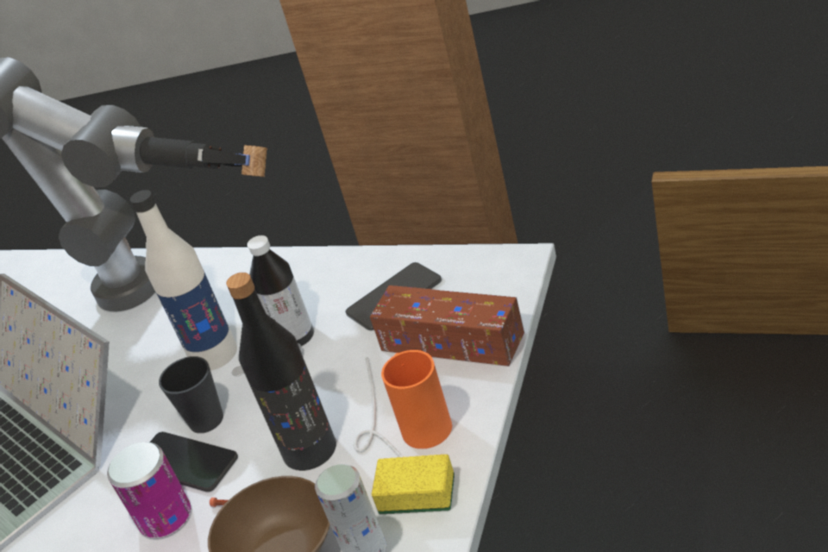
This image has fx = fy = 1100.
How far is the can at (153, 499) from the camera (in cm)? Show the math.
Physical size ≈ 12.5 cm
Edges: (125, 447), (172, 532)
Size in the image = √((172 − 125)² + (532 − 447)²) = 97 px
Depth = focal length × physical size / size in the image = 1100 × 12.5 / 97 = 141.8 cm
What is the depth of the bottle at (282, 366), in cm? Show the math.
Physical size ≈ 7.3 cm
Edges: (248, 382), (302, 358)
Size in the image = √((302 − 248)² + (382 − 358)²) = 59 px
Depth = focal length × physical size / size in the image = 1100 × 7.3 / 59 = 136.1 cm
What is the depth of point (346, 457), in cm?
145.8
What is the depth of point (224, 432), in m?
1.549
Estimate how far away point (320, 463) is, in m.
1.455
